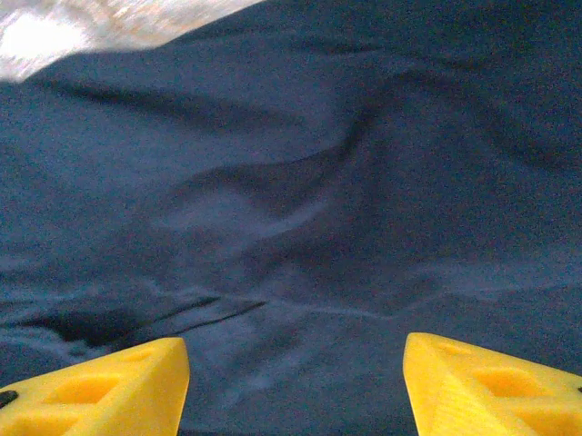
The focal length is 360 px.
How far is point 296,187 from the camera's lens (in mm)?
164

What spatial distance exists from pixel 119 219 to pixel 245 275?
7.3 cm

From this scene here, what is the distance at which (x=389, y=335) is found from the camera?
165 mm

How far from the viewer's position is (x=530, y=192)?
0.474 ft

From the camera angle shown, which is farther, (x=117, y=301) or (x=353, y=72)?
(x=117, y=301)

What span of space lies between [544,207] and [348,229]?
80mm

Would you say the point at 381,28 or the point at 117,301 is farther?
the point at 117,301

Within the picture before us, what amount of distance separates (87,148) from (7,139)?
0.044 meters

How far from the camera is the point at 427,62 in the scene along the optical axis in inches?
5.68

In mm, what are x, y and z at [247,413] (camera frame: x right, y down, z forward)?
(-23, 103, 186)

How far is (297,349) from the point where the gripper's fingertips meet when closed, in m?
0.087

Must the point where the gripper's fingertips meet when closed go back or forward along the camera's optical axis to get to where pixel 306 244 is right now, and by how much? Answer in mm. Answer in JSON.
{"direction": "forward", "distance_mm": 73}

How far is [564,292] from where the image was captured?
0.485 ft

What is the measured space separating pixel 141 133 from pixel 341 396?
6.33 inches

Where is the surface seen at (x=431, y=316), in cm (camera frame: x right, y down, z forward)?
(6.3, 4.5, 16.0)

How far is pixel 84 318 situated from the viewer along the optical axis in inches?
7.57

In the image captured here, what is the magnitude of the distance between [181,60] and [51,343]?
170 millimetres

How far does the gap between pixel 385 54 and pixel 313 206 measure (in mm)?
72

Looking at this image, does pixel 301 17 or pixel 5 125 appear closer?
pixel 301 17

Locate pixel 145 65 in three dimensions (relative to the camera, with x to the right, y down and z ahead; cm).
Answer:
(-6.4, -6.6, 15.3)

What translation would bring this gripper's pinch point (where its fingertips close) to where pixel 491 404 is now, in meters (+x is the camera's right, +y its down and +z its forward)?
(0.032, -0.005, -0.036)

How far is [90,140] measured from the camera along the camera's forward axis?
0.572ft

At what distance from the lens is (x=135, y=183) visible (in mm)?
178

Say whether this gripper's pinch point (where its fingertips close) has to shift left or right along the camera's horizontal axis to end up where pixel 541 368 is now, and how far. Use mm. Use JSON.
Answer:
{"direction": "right", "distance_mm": 48}

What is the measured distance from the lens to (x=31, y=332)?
0.198 metres
